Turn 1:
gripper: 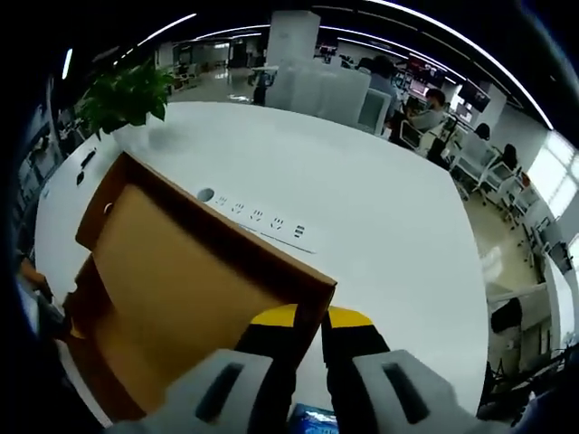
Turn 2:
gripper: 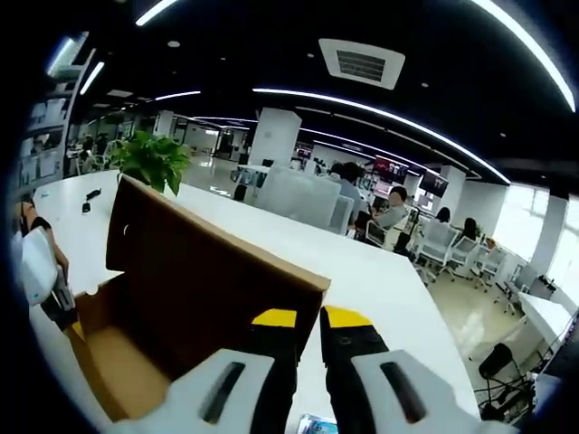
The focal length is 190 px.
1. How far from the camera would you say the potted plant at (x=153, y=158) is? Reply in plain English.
Roughly 49.5 cm from the viewpoint.
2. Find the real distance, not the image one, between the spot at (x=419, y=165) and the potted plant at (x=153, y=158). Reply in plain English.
My estimate is 589.2 cm.
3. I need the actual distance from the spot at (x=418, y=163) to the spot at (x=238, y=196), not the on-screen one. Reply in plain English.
My estimate is 496.2 cm.
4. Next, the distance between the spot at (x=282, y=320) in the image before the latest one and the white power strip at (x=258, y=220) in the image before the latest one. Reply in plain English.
Best guess: 26.5 cm.
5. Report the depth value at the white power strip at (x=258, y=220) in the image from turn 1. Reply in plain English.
33.8 cm, roughly.
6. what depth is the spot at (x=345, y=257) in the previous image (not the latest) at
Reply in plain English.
It's about 31.2 cm away.
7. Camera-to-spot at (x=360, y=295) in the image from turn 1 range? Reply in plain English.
The spot at (x=360, y=295) in the image from turn 1 sits about 27.2 cm away.
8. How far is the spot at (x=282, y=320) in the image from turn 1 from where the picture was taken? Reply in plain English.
The depth is 8.7 cm.
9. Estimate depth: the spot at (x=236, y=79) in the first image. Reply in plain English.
Close to 372.5 cm.
